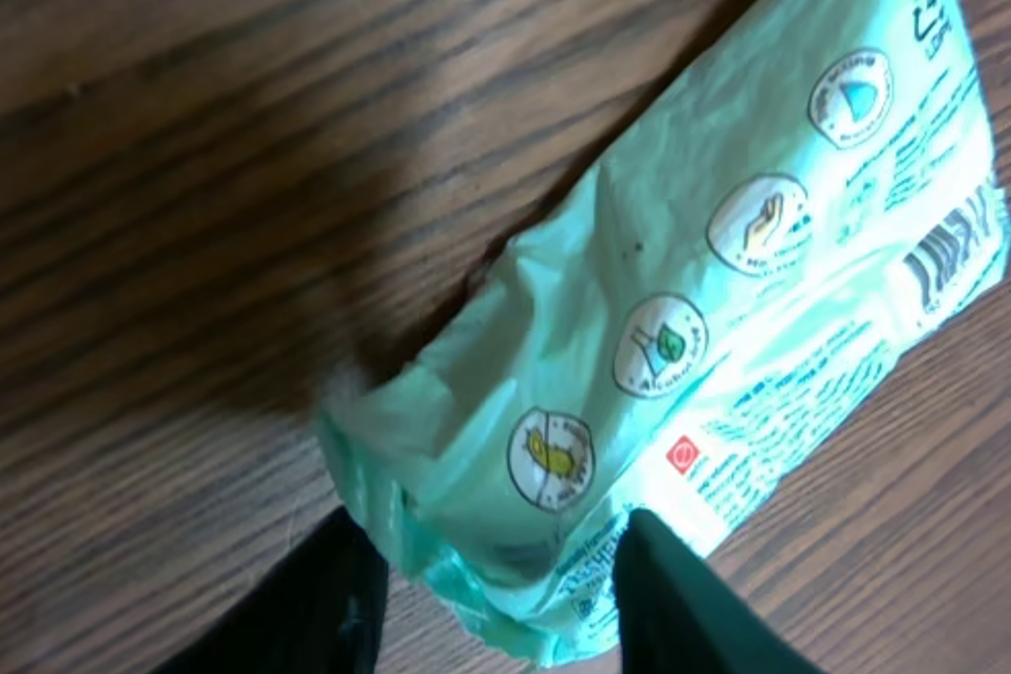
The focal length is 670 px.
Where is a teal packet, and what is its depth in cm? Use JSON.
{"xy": [775, 235], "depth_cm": 9.1}
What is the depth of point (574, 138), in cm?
10.6
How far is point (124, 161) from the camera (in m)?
0.088
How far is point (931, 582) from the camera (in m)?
0.190
